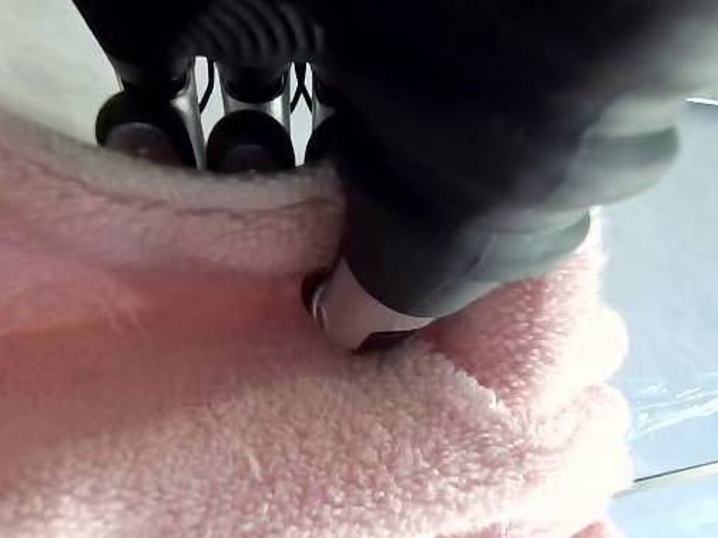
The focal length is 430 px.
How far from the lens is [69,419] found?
0.11 m

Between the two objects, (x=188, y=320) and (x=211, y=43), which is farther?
(x=188, y=320)

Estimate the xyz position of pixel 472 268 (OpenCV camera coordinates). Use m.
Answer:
(0.021, 0.000, 0.079)

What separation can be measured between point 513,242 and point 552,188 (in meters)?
0.01

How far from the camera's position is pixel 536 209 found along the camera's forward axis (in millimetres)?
65

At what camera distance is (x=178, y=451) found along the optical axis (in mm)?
99

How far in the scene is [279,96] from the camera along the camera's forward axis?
0.11 metres

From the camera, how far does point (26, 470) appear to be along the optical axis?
0.329 feet

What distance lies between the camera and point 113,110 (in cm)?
10.6

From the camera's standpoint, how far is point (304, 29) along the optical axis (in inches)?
2.77

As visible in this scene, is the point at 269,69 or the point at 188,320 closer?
the point at 269,69

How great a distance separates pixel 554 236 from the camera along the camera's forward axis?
76mm

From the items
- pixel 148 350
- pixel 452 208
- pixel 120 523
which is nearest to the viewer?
pixel 452 208

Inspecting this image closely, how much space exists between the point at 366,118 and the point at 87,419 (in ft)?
0.34

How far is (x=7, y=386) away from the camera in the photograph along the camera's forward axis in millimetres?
116

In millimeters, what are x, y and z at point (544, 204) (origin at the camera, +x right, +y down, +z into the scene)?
(27, -10, 63)

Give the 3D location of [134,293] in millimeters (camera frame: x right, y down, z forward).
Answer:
(-65, 7, 123)

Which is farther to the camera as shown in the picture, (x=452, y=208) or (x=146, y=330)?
(x=146, y=330)

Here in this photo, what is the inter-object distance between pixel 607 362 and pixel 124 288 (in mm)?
130

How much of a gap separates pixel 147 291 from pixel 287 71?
73 mm

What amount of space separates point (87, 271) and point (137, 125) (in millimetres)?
46

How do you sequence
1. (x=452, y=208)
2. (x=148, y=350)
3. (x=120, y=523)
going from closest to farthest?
(x=452, y=208)
(x=120, y=523)
(x=148, y=350)
